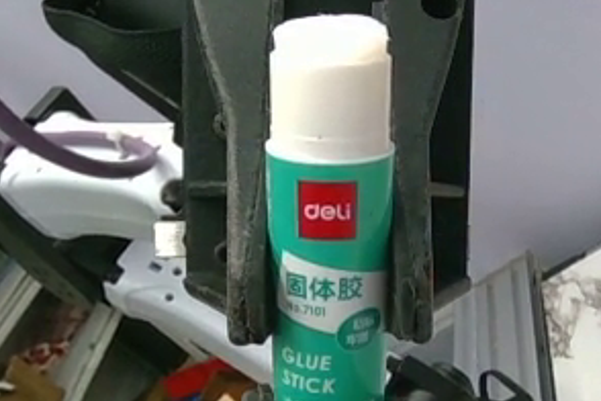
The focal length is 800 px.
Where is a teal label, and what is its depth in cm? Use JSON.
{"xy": [328, 211], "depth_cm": 11.4}
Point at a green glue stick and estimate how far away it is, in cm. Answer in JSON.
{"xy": [328, 148], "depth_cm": 11.2}
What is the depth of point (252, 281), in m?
0.122
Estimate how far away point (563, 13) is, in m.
0.656
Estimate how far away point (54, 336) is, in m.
2.649
